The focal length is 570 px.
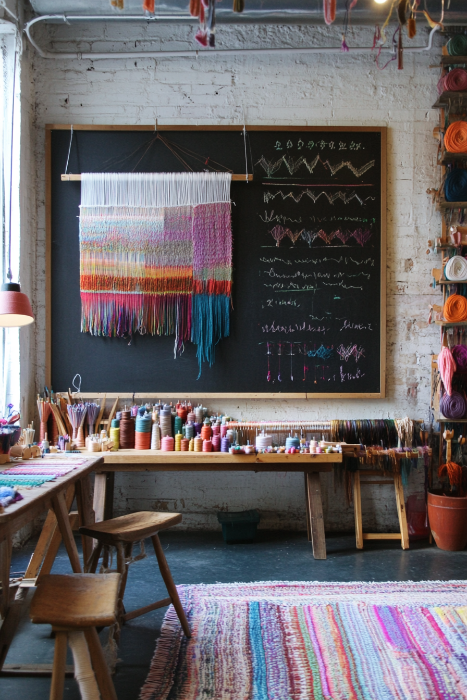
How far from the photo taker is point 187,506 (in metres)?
4.59

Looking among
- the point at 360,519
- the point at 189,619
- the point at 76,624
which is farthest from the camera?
the point at 360,519

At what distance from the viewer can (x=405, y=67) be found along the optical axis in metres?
4.56

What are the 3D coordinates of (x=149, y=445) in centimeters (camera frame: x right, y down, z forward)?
(-63, 71, 430)

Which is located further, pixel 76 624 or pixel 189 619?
pixel 189 619

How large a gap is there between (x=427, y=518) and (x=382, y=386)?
107 cm

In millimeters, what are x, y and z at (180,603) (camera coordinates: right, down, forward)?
(-268, 1276, 2875)

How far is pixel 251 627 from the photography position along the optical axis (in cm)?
294

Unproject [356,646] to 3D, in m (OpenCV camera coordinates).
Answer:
(0.60, 1.43, 2.76)

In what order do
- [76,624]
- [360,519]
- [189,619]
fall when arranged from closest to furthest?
1. [76,624]
2. [189,619]
3. [360,519]

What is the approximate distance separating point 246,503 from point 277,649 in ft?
6.16

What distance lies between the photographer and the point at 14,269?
4273 mm

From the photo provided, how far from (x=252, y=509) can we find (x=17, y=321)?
2.33m

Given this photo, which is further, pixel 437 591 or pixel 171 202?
pixel 171 202

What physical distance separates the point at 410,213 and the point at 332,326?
1113mm

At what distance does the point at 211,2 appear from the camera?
2.34 meters

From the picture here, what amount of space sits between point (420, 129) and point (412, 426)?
7.75ft

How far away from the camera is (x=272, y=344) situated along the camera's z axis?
4555 mm

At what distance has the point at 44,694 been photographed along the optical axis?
2438 millimetres

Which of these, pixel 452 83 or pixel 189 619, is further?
pixel 452 83

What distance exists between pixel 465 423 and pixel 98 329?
2.98 metres

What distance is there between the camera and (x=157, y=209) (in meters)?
4.46

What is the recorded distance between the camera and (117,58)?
178 inches
